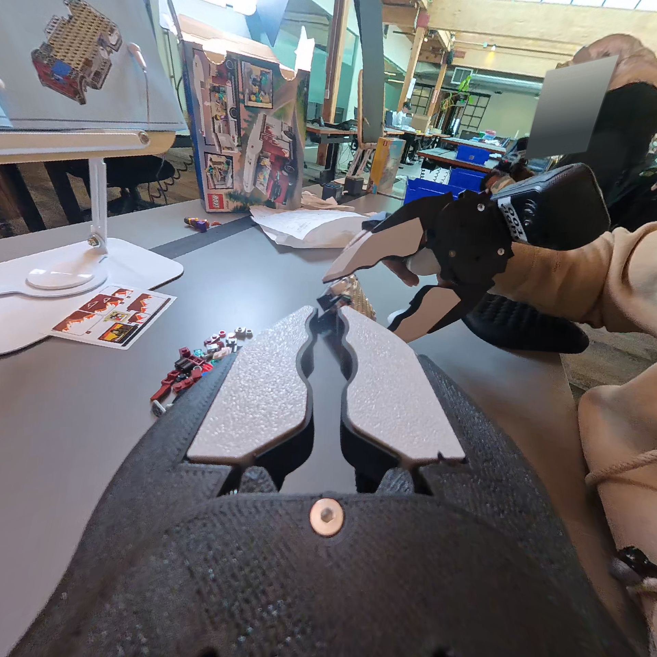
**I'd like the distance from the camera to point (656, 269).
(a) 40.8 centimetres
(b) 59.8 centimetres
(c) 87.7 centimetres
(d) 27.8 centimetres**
(d) 27.8 centimetres

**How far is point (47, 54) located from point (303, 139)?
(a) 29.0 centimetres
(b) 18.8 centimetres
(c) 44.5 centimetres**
(c) 44.5 centimetres

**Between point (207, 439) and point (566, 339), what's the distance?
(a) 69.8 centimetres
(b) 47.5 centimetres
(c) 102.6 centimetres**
(b) 47.5 centimetres

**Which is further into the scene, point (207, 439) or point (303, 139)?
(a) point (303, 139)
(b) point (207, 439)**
(a) point (303, 139)

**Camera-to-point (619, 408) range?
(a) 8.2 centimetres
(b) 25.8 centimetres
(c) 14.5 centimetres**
(b) 25.8 centimetres

